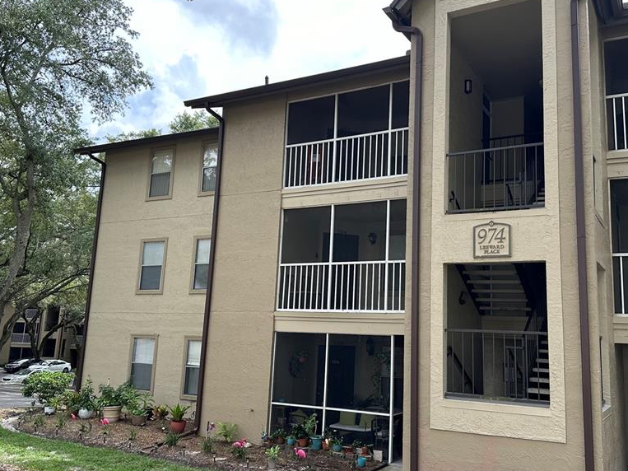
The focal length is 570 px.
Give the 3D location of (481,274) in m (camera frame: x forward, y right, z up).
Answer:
(9.89, 2.96, -0.69)

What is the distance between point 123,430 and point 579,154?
11255 mm

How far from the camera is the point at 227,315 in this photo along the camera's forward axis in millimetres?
13163

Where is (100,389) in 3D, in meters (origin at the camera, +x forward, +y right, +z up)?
(15.56, -5.63, -4.05)

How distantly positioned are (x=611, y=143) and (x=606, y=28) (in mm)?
1971

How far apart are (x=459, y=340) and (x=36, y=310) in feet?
147

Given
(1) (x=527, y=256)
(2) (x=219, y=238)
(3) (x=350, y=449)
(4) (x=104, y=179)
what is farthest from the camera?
(4) (x=104, y=179)

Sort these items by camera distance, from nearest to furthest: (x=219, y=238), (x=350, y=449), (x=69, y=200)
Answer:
(x=350, y=449) < (x=219, y=238) < (x=69, y=200)

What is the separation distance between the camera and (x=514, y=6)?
9.13m

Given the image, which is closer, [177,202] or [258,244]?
[258,244]

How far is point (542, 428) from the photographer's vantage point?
24.9 feet

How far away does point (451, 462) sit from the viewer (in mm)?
8206

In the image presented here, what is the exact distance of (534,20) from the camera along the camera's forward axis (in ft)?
31.0

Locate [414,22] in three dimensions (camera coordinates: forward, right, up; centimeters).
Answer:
(979, 176, 372)

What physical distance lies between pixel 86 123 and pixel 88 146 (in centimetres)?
91

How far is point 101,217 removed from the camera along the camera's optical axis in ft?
56.5

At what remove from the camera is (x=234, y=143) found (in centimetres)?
1398

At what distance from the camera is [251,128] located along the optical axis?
13.8m

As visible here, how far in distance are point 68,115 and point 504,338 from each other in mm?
16118

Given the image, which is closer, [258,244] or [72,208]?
[258,244]

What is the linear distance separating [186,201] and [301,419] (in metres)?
6.59

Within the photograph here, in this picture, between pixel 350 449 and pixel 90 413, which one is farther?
pixel 90 413

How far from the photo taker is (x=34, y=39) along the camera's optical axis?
17.7m
